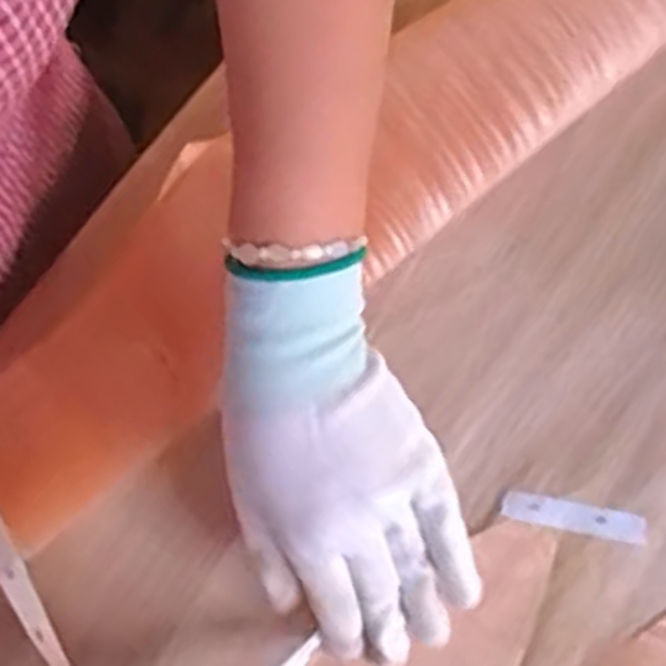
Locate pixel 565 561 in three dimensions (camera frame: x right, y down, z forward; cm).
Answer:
(11.2, 10.7, 46.9)

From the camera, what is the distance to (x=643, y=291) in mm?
496

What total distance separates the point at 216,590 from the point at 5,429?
13.2 cm

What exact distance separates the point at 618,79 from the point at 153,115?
935mm

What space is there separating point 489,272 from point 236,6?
0.213 metres

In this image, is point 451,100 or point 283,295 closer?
point 283,295

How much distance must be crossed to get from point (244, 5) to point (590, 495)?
292 mm

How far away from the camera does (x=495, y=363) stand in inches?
19.30

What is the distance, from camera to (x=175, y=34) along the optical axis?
4.131ft

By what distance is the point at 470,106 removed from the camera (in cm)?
47.7

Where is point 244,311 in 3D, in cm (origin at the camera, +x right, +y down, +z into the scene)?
(-3.7, -1.1, 39.3)

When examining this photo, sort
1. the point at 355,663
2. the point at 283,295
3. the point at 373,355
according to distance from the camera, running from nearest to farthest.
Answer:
the point at 283,295
the point at 373,355
the point at 355,663

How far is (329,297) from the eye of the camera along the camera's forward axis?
0.390 metres

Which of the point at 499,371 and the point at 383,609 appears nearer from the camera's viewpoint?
the point at 383,609

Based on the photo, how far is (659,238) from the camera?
1.641 feet

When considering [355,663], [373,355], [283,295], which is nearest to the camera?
[283,295]

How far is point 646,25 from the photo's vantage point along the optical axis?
0.494 metres

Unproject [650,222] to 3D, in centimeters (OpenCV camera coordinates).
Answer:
(17.3, -6.2, 50.3)

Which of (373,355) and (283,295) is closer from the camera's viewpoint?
(283,295)

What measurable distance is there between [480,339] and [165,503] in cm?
17.9

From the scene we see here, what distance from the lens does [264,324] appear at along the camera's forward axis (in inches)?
15.23

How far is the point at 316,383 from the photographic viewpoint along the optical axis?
39.4 centimetres

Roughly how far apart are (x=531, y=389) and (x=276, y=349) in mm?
162
